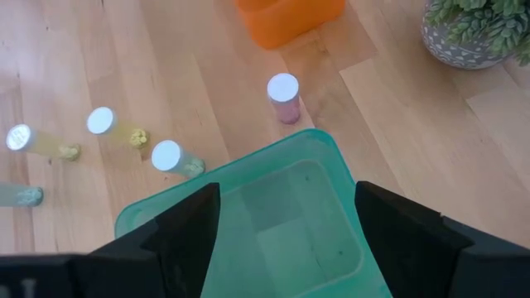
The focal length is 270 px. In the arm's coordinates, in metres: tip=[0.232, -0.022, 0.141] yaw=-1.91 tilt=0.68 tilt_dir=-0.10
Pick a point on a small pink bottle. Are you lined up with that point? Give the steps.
Small pink bottle: at (282, 87)
Where the gripper would land if lowered vertically: (306, 216)
Gap right in the picture ≈ -0.012 m
Gap up in the picture ≈ 0.101 m
Picture right, in the arm's axes = (cos(yaw), sin(yaw)) = (cos(-1.91), sin(-1.91)) = (-0.333, -0.943)
Picture up, in the arm's axes = (-sin(yaw), cos(yaw)) = (0.943, -0.333)
Move = gap right × picture right + gap up × picture up = -0.012 × (-0.333, -0.943) + 0.101 × (0.943, -0.333) = (0.099, -0.022) m
Goal = tip + move = (0.232, -0.022) + (0.099, -0.022) = (0.331, -0.044) m
Distance to move = √(0.099² + (-0.022)²) = 0.101 m
Lined up (within 0.02 m)? 0.101 ≥ 0.02, so no
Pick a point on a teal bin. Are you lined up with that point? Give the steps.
Teal bin: at (291, 251)
Where the gripper would land if lowered vertically: (306, 216)
Gap right in the picture ≈ -0.014 m
Gap up in the picture ≈ -0.032 m
Picture right, in the arm's axes = (cos(yaw), sin(yaw)) = (cos(-1.91), sin(-1.91)) = (-0.333, -0.943)
Picture up, in the arm's axes = (-sin(yaw), cos(yaw)) = (0.943, -0.333)
Move = gap right × picture right + gap up × picture up = -0.014 × (-0.333, -0.943) + (-0.032) × (0.943, -0.333) = (-0.026, 0.024) m
Goal = tip + move = (0.232, -0.022) + (-0.026, 0.024) = (0.206, 0.002) m
Distance to move = √((-0.026)² + 0.024²) = 0.035 m
Lined up (within 0.02 m)? 0.035 ≥ 0.02, so no
